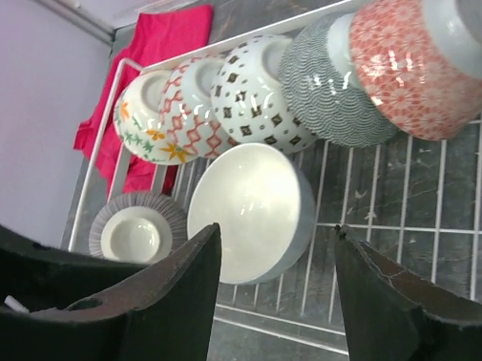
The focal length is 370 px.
Input: Where's the white bowl @ (253, 191) relative to the claw, left or right?
A. right
B. left
Output: B.
Input: What's the approach distance from the fingertips to the patterned bowl @ (324, 94)?
A. 14.4 centimeters
B. 9.2 centimeters
C. 5.9 centimeters
D. 22.4 centimeters
Output: A.
Input: teleop check: sideways distance from claw to the red-patterned ceramic bowl @ (427, 41)?
A. 8.9 centimeters left
B. 8.9 centimeters right
Output: B.
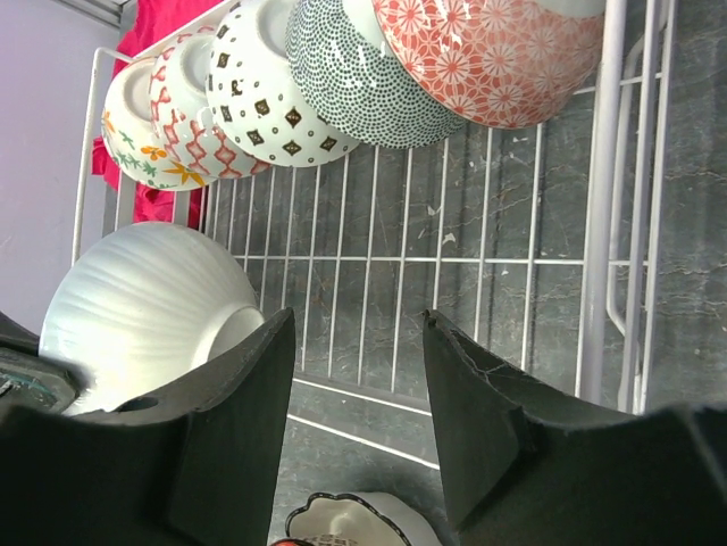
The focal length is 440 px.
Input: Where's the white bowl @ (157, 300) relative to the claw, left or right?
A. left
B. right
Output: A.
Input: What's the approach distance from the fingertips to the red-patterned ceramic bowl @ (503, 61)?
A. 16.9 centimeters
B. 12.0 centimeters
C. 23.7 centimeters
D. 8.6 centimeters
Output: D.
Input: teleop check: sideways distance from claw to the red-patterned ceramic bowl @ (503, 61)?
A. 5.5 centimeters left
B. 5.5 centimeters right
Output: B.
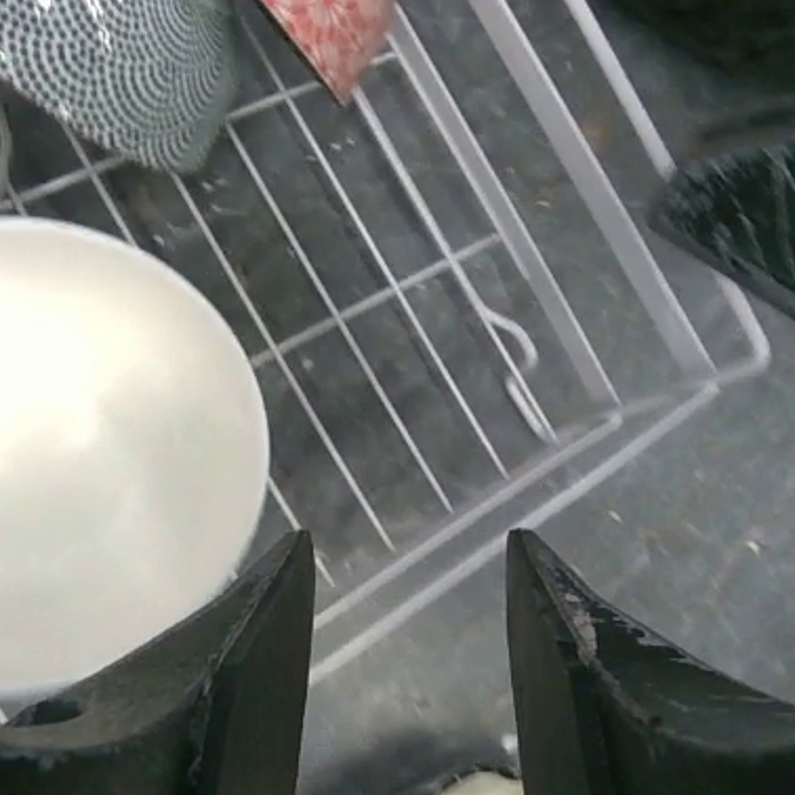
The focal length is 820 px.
Input: Where's the white bowl @ (3, 427) relative to the claw, left or right?
A. right
B. left
Output: B.
Input: What's the approach distance from the fingertips to the white bowl @ (3, 427)?
A. 3.6 centimeters
B. 6.8 centimeters
C. 12.9 centimeters
Output: B.
Input: teleop check: sideways distance from claw to the patterned bowl @ (110, 32)?
A. 7.7 centimeters left
B. 7.7 centimeters right
Output: A.
